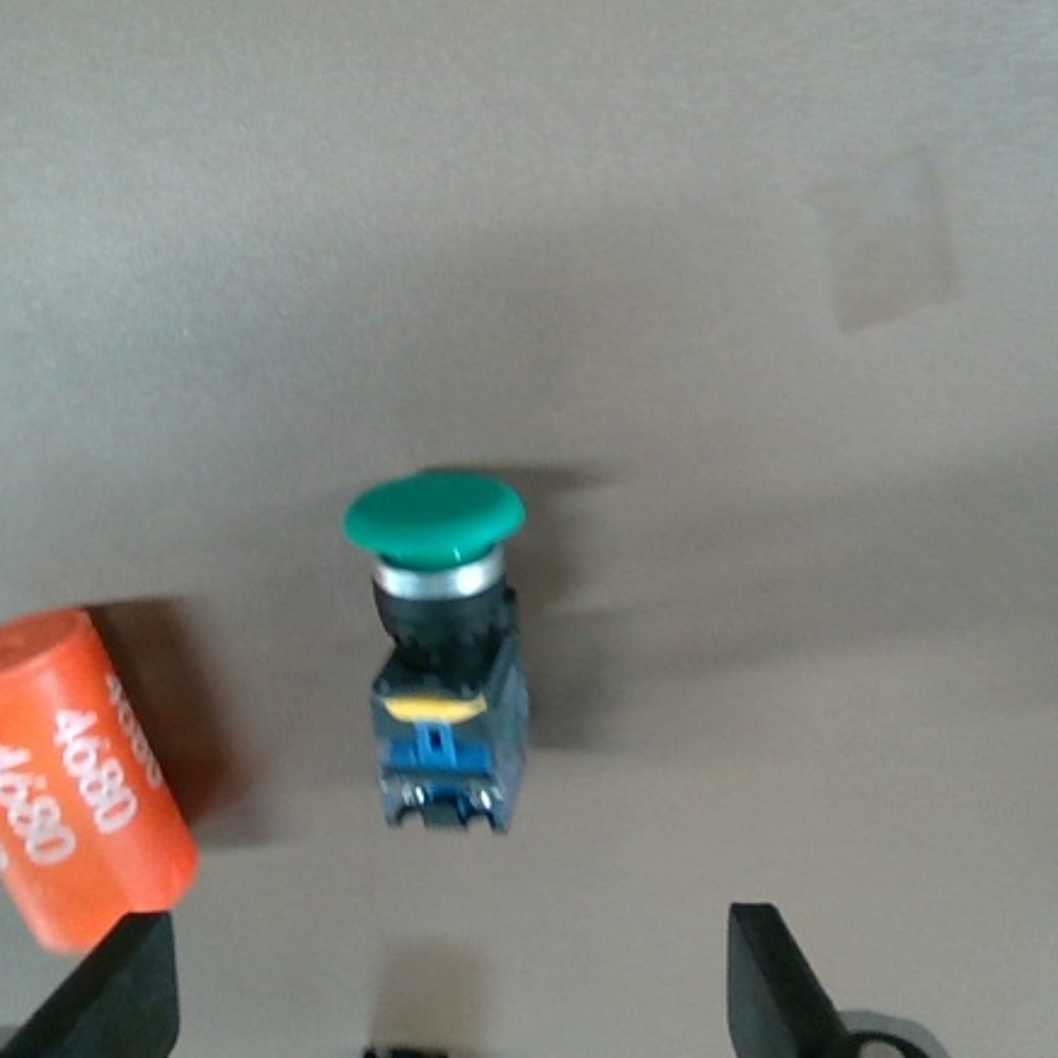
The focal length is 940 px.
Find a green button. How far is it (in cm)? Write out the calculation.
Pixel: (429, 521)
Endpoints: (345, 521), (521, 521)
Span in pixels = 521 − 345 = 176 px
Real span ≈ 3.7 cm
Depth = focal length × real span / span in pixels = 940 × 3.7 / 176 = 19.8 cm
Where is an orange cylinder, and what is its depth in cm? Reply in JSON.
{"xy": [20, 710], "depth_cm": 22.5}
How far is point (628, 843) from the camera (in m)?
0.251
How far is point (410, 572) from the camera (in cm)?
19.7
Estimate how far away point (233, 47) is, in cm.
18.8
